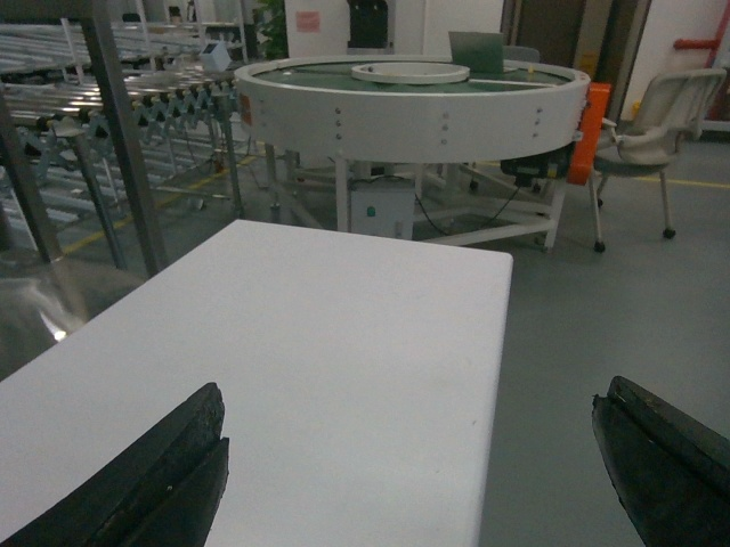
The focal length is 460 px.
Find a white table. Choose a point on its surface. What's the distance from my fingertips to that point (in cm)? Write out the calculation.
Where the fingertips would meet: pixel (416, 390), depth ≈ 10.0 cm
White table: pixel (330, 342), depth ≈ 53.3 cm
Forward = object depth - fingertip depth = 53.3 - 10.0 = 43.3 cm
Right of the fingertips ≈ -6.2 cm
Down from the fingertips ≈ 4.2 cm
Total distance = √(forward² + right² + down²) = √(43.3² + (-6.2)² + 4.2²) = 43.9 cm
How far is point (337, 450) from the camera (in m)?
0.397
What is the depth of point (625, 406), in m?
0.094
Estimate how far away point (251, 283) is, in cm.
65.3
